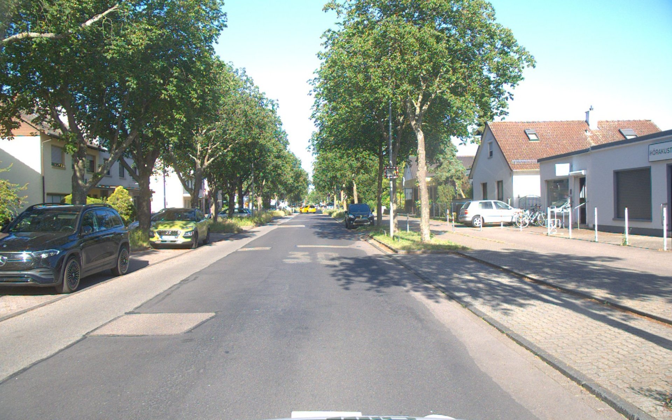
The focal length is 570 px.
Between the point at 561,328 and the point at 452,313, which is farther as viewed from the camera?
the point at 452,313

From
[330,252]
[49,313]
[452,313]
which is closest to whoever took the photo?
[452,313]

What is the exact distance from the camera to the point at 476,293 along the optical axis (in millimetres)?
10018

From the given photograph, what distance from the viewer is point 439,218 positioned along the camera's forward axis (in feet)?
140

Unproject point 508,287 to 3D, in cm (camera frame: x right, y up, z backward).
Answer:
(313, -145, -1058)

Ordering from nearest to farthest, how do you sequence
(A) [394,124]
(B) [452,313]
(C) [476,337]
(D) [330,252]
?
(C) [476,337], (B) [452,313], (D) [330,252], (A) [394,124]

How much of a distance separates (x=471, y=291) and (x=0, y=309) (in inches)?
317

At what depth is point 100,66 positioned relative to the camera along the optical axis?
1728 centimetres

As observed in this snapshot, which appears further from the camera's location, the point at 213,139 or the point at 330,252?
the point at 213,139

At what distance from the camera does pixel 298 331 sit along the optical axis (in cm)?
694

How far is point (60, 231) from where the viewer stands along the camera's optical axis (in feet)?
41.6

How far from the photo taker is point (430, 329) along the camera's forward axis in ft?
24.0

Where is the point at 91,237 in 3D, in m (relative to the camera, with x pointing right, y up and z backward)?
(-5.39, -0.64, -12.17)

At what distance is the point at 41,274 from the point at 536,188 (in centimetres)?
3007

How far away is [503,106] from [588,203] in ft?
31.7

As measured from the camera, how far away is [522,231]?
1024 inches

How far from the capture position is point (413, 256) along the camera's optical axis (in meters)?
17.3

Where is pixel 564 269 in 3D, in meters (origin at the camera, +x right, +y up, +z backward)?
(4.82, -1.30, -12.19)

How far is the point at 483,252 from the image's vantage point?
16603mm

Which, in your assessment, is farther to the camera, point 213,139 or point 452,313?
point 213,139

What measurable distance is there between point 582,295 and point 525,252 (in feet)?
23.3

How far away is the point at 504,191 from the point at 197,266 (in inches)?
1016

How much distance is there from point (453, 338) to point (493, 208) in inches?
1019
